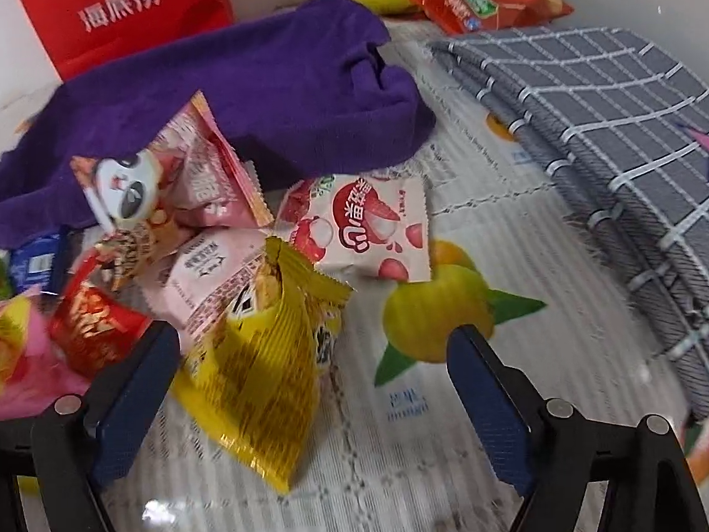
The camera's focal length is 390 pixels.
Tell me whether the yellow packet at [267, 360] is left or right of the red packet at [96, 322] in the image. right
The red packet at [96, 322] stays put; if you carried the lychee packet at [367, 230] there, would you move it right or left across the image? left
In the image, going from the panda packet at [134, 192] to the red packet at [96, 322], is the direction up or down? down
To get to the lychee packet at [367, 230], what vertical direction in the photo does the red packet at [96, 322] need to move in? up
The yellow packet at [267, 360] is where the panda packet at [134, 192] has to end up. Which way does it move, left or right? right
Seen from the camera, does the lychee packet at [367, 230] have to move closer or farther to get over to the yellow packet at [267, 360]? closer
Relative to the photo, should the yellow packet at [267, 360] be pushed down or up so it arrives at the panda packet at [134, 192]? up
